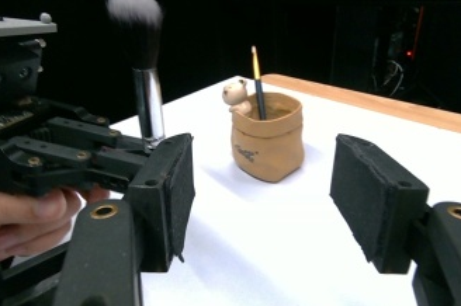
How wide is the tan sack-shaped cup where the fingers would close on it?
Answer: ~7.6 centimeters
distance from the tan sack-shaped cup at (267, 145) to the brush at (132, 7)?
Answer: ~20.2 centimeters
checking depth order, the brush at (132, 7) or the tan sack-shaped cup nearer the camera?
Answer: the brush
